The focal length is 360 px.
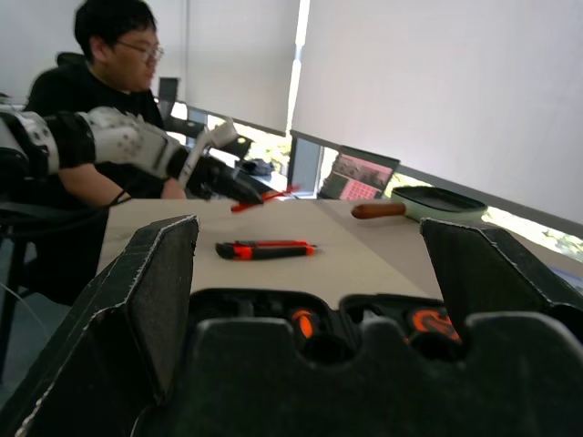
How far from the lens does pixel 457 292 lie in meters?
0.09

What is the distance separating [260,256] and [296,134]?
116.2 centimetres

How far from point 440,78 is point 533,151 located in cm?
31.7

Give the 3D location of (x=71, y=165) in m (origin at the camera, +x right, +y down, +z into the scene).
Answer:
(-0.244, -0.056, 0.402)

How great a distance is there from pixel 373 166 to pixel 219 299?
0.79 meters

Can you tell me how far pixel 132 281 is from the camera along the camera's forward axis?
0.06m

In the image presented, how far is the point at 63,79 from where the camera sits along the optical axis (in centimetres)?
89.3

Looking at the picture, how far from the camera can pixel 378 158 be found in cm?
102.3

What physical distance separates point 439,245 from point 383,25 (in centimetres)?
121.6

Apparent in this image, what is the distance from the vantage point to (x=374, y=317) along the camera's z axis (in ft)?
1.18

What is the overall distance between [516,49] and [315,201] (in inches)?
23.15

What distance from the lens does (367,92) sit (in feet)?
3.98

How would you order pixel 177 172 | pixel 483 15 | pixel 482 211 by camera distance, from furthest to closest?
pixel 483 15
pixel 482 211
pixel 177 172

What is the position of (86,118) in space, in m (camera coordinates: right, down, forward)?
(-0.233, -0.112, 0.412)

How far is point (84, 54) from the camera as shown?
36.62 inches

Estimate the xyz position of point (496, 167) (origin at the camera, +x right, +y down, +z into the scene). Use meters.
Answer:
(0.519, -0.117, 0.886)

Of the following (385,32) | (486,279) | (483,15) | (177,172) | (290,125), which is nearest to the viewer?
(486,279)

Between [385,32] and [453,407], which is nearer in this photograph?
[453,407]

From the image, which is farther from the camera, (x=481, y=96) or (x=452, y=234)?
(x=481, y=96)

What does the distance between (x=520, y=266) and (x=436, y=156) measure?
3.417 ft

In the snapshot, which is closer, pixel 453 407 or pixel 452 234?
pixel 453 407

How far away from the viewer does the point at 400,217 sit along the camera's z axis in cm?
74.4

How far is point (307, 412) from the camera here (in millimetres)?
40
